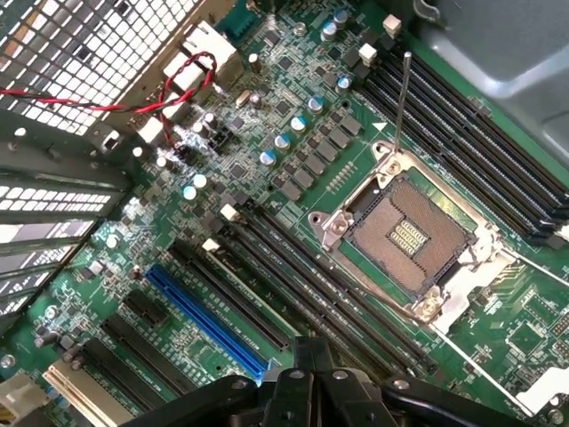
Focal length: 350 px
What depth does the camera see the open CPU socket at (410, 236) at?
The picture puts the open CPU socket at (410, 236) at a depth of 207 mm.
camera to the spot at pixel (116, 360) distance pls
The spot at pixel (116, 360) sits 212 mm from the camera.
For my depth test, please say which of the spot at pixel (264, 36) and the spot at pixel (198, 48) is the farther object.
Between the spot at pixel (264, 36) and the spot at pixel (198, 48), the one lying at greater depth is the spot at pixel (264, 36).
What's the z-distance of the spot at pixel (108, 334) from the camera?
From where the picture was taken, the spot at pixel (108, 334) is about 206 mm away.
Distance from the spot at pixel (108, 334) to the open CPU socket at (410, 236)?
distance from the open CPU socket at (410, 236) to the spot at pixel (108, 334) is roughly 189 mm
